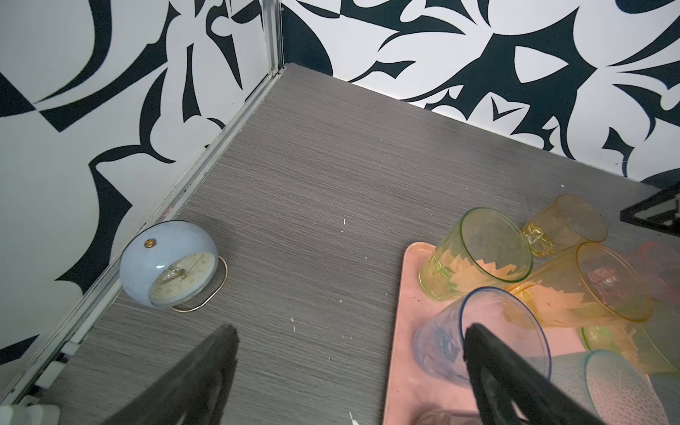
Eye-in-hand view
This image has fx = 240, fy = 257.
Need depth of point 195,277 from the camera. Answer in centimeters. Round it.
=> 28 cm
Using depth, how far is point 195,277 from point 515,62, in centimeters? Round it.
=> 72 cm
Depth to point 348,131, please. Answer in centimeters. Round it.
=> 53 cm
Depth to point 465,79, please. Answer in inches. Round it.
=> 23 in
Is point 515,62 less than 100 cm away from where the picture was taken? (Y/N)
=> Y
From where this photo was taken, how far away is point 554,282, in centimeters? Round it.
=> 30 cm
